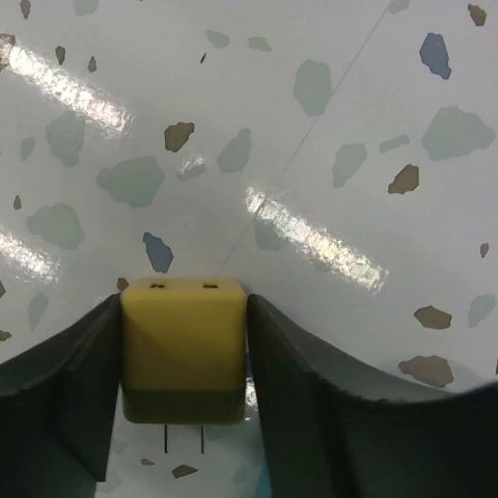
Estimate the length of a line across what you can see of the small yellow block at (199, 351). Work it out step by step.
Physical size ≈ 3.8 cm
Endpoints: (123, 351), (244, 351)
Apparent size = 244 - 123 = 121 px
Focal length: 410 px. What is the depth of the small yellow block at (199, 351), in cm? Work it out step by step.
Depth = focal length × physical size / apparent size = 410 × 3.8 / 121 = 12.9 cm
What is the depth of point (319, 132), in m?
0.143
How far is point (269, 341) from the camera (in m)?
0.107
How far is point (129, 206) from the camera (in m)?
0.149
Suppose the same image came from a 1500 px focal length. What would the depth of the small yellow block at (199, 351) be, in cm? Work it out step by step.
Depth = focal length × physical size / apparent size = 1500 × 3.8 / 121 = 47.1 cm
